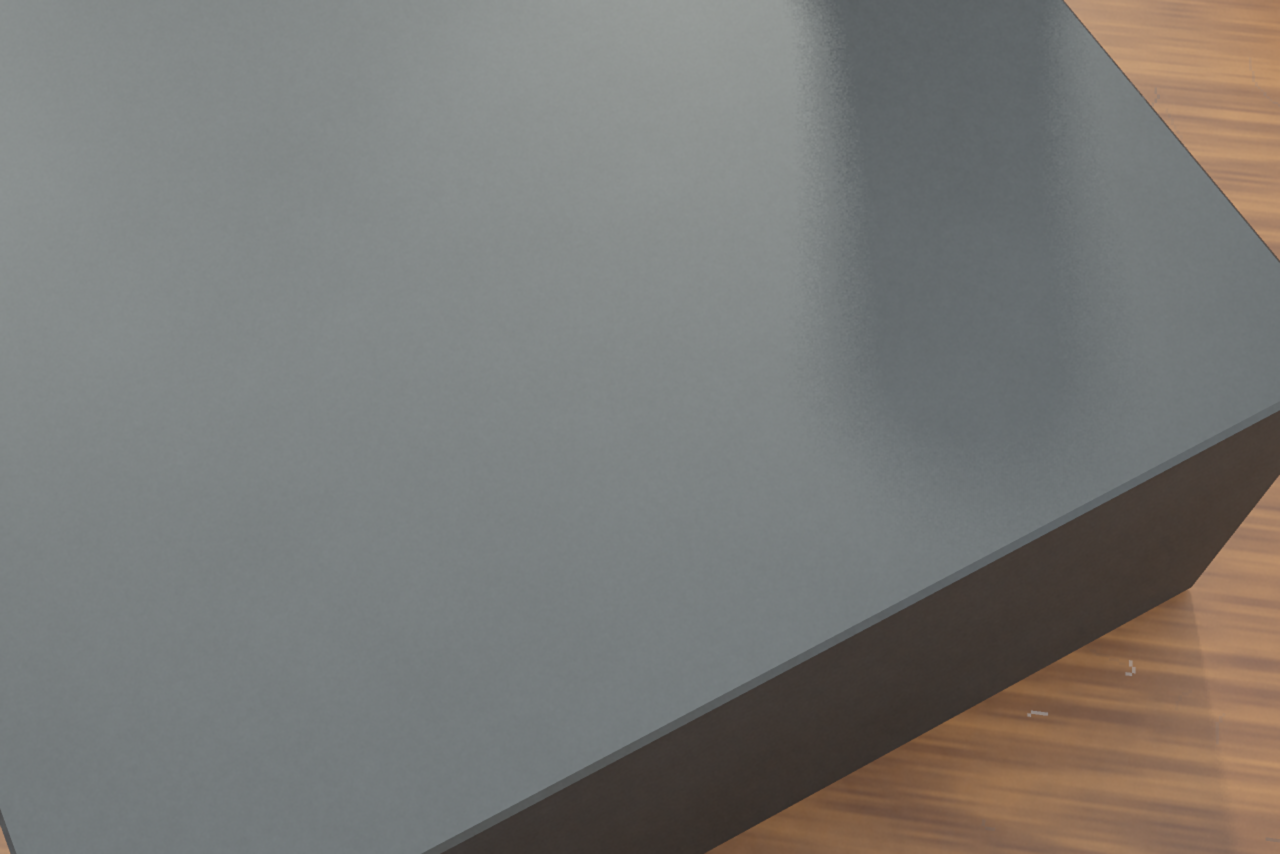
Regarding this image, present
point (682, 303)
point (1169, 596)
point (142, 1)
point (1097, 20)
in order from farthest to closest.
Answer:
point (1097, 20), point (1169, 596), point (142, 1), point (682, 303)

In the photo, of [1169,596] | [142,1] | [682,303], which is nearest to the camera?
[682,303]

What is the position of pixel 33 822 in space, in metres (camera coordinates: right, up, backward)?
(-0.068, -0.044, -0.185)

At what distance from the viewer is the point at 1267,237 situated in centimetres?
31.0

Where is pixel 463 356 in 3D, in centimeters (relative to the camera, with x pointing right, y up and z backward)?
(-2.2, 0.9, -21.0)

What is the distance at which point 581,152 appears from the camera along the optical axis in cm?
22.4

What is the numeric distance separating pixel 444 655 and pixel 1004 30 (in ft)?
0.381

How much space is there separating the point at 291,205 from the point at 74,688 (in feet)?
0.226

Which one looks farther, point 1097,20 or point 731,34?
point 1097,20

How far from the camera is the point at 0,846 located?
26.5 centimetres

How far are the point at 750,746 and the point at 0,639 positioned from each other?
9.3 centimetres

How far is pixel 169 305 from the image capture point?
21.4 centimetres

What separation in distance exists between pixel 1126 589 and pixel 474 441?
0.108 meters

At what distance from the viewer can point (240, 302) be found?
8.44 inches

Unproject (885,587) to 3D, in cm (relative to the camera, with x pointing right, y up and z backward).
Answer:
(2.9, -1.9, -19.6)

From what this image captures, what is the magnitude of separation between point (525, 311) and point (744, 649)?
0.053 meters

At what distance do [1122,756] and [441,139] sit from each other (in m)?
0.145

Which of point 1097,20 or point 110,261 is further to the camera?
point 1097,20

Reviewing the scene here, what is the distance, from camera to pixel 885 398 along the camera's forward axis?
20.6cm

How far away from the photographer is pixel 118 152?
22.5cm

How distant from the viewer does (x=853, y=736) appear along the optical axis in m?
0.243

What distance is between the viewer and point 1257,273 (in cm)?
21.3

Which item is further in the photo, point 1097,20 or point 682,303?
point 1097,20
